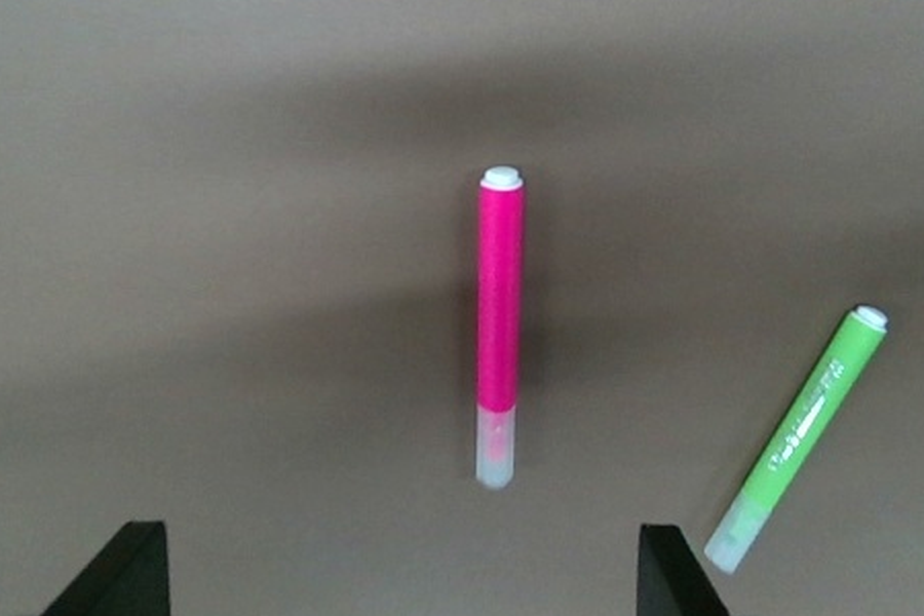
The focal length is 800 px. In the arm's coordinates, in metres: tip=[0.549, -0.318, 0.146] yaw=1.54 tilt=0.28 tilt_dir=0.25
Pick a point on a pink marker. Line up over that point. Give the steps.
Pink marker: at (502, 185)
Spot straight below the gripper: (396, 267)
Error right in the picture ≈ 0.039 m
Error up in the picture ≈ 0.033 m
Picture right, in the arm's axes = (cos(yaw), sin(yaw)) = (cos(1.54), sin(1.54)) = (0.031, 1.000)
Picture up, in the arm's axes = (-sin(yaw), cos(yaw)) = (-1.000, 0.031)
Move = error right × picture right + error up × picture up = 0.039 × (0.031, 1.000) + 0.033 × (-1.000, 0.031) = (-0.032, 0.040) m
Target = tip + move = (0.549, -0.318) + (-0.032, 0.040) = (0.517, -0.278) m
Distance to move = √((-0.032)² + 0.040²) = 0.051 m
Lined up before moving (within 0.02 m)? 0.051 ≥ 0.02, so no
